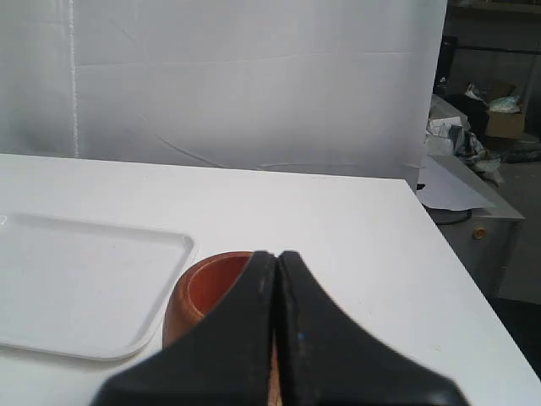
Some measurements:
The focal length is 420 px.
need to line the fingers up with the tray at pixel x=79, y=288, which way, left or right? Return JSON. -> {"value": "left"}
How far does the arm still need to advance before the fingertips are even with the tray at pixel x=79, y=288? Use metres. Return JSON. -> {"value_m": 0.26}
